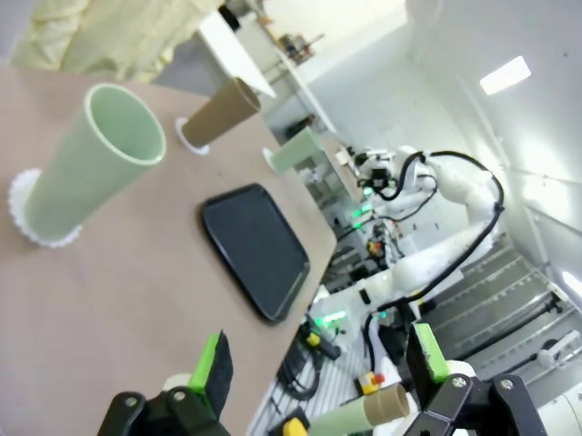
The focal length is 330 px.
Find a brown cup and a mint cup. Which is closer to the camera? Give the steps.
Brown cup: pixel (233, 104), depth: about 58.9 cm
Mint cup: pixel (85, 165), depth: about 22.0 cm
Compare the depths: 22.0 < 58.9
Answer: mint cup
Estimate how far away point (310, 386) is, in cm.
84.4
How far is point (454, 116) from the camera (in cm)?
436.1
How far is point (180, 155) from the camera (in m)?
0.60
